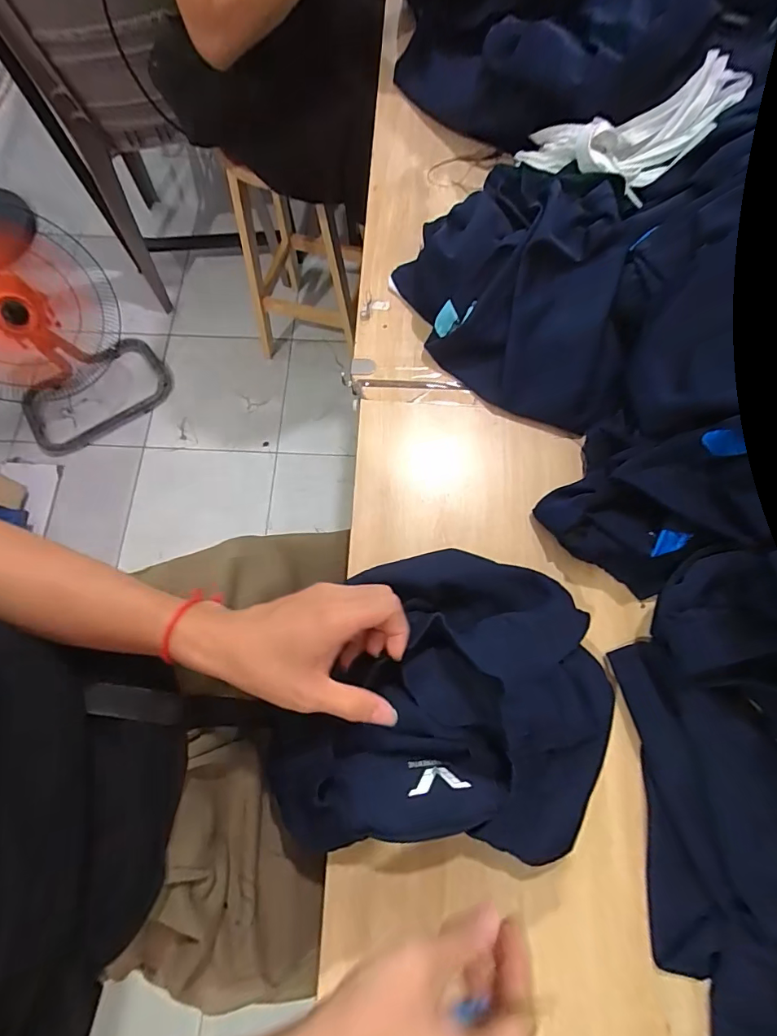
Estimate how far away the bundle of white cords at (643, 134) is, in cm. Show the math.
Edges: (541, 172), (749, 74)
Real span ~ 27.5 cm
Apparent span = sqrt((749 - 541)**2 + (172 - 74)**2) = 230 px
Focal length ~ 470 px
Distance = focal length * real span / apparent span = 470 * 27.5 / 230 = 56.2 cm
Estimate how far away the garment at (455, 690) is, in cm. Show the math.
Edges: (271, 729), (611, 729)
Real span ~ 29.3 cm
Apparent span = 611 - 271 = 340 px
Distance = focal length * real span / apparent span = 470 * 29.3 / 340 = 40.5 cm
